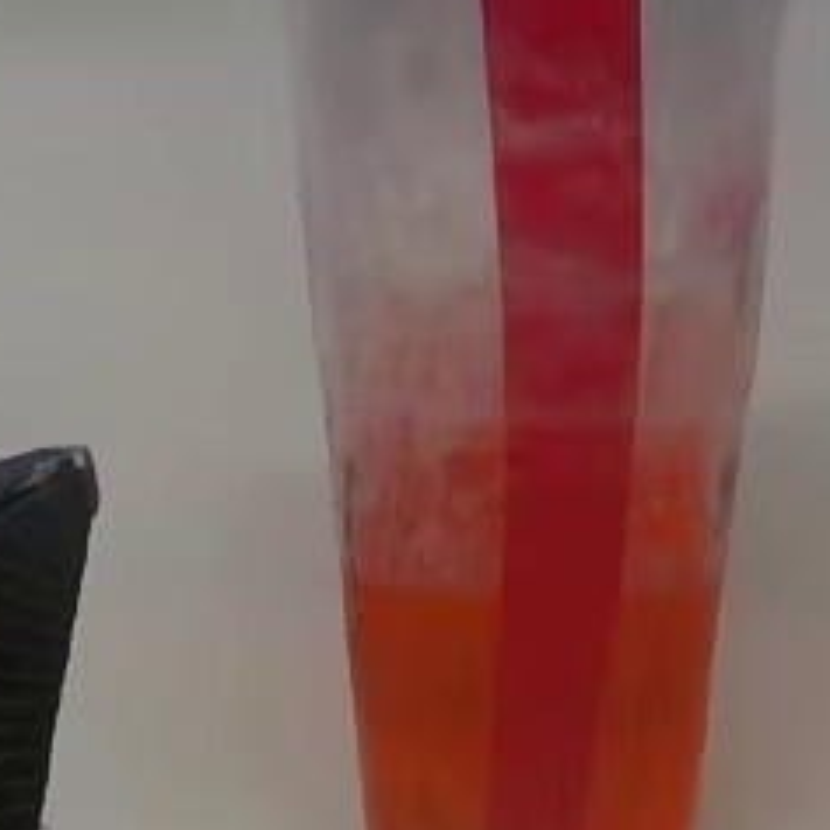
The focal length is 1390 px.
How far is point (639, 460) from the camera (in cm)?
13.3
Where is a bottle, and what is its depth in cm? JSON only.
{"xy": [537, 225], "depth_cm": 12.1}
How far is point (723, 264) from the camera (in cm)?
12.4
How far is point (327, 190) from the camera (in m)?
0.123
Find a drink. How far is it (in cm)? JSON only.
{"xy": [523, 747], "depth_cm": 15.5}
